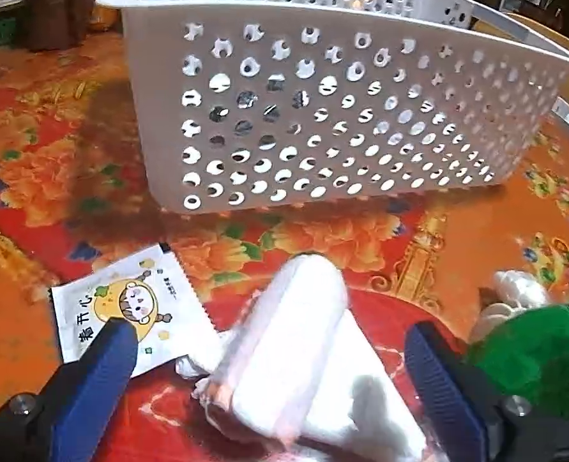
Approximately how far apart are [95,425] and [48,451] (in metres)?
0.025

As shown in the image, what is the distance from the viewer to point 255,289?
192 mm

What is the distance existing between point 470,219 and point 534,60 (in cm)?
11.8

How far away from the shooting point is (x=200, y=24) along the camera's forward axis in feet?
0.425

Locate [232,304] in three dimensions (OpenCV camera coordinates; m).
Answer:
(-0.024, 0.035, 0.185)

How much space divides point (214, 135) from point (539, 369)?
6.49 inches

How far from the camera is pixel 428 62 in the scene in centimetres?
16.4

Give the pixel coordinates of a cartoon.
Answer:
(128, 311)

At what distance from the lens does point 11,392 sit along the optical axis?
0.130 metres

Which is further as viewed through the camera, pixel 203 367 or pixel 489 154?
pixel 489 154

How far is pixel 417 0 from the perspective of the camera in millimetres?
333

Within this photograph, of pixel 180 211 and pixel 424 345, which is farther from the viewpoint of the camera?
pixel 180 211

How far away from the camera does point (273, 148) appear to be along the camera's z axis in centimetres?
18.3

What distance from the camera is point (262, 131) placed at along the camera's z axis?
17.4cm

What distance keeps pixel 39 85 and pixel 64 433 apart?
0.383m

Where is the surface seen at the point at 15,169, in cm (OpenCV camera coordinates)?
(-19.2, -4.3, 23.1)

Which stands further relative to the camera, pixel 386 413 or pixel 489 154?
pixel 489 154

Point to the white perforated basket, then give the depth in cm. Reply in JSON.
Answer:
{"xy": [345, 120], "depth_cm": 17.9}

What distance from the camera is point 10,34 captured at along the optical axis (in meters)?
0.415
